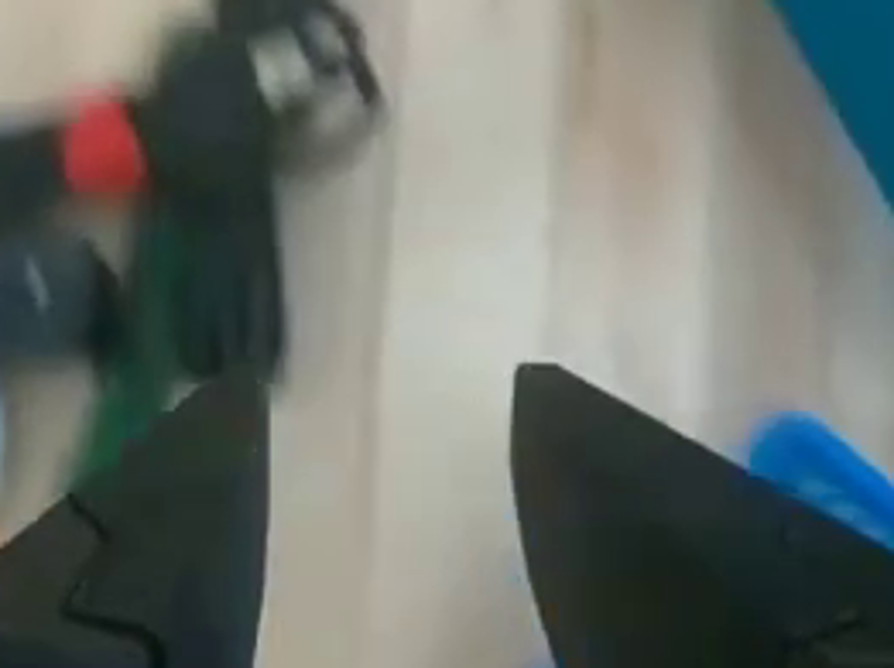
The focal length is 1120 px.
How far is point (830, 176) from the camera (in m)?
0.314
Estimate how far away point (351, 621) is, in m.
0.290
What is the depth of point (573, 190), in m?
0.312
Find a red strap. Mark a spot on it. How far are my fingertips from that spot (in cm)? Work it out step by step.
Where the fingertips would meet: pixel (395, 405), depth ≈ 10.9 cm
Red strap: pixel (104, 159), depth ≈ 26.7 cm
Forward = object depth - fingertip depth = 26.7 - 10.9 = 15.8 cm
Right of the fingertips ≈ -5.4 cm
Down from the fingertips ≈ -3.2 cm
Straight-line distance = √(forward² + right² + down²) = √(15.8² + (-5.4)² + (-3.2)²) = 17.0 cm
